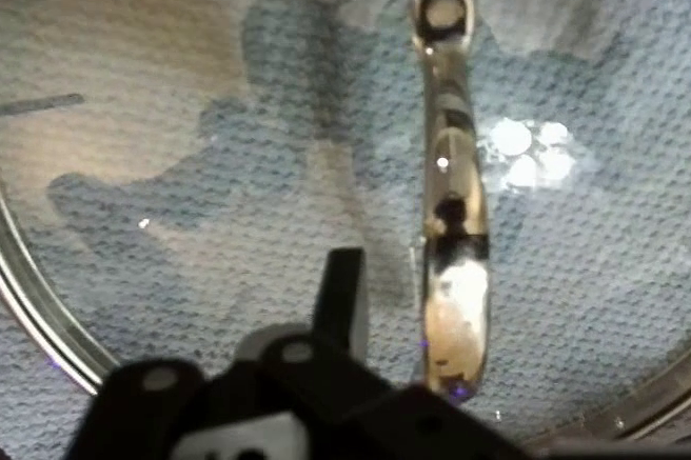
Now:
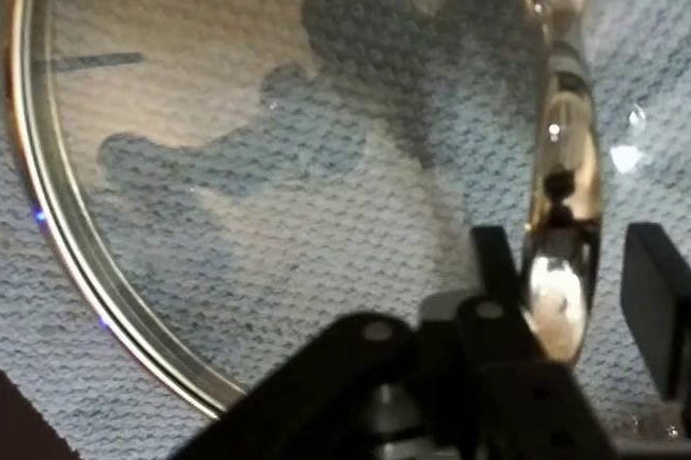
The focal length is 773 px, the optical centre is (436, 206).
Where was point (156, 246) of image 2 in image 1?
[101, 284]
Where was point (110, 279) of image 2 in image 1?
[57, 319]
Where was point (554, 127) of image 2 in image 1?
[442, 161]
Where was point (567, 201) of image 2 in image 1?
[464, 224]
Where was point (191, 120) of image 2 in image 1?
[127, 162]
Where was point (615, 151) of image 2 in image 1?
[529, 168]
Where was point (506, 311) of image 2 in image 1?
on the gripper
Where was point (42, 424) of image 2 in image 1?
out of view
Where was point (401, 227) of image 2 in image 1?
hidden
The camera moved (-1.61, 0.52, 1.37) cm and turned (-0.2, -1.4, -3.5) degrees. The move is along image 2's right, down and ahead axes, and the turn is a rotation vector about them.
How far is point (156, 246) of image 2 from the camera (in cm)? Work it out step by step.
In image 1: (101, 284)
Lens distortion: small
Without the rotation = (101, 284) rotated by (0.2, 1.4, 3.5) degrees = (119, 261)
Disparity in x = 119 - 156 = -37 px
Pixels from centre = 119 - 436 = -317 px
Depth = (focal length * move right - pixels from centre * move ahead) / disparity = (773 * (-1.61) - (-317) * 1.37) / (-37) = (-1244.53 - (-434.29)) / (-37) = -810.24 / (-37) = 21.9 cm
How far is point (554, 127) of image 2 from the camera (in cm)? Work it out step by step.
In image 1: (442, 161)
Lens distortion: small
Without the rotation = (442, 161) rotated by (0.2, 1.4, 3.5) degrees = (464, 159)
Disparity in x = 464 - 554 = -90 px
Pixels from centre = 464 - 436 = 28 px
Depth = (focal length * move right - pixels from centre * move ahead) / disparity = (773 * (-1.61) - 28 * 1.37) / (-90) = (-1244.53 - 38.36) / (-90) = -1282.89 / (-90) = 14.3 cm
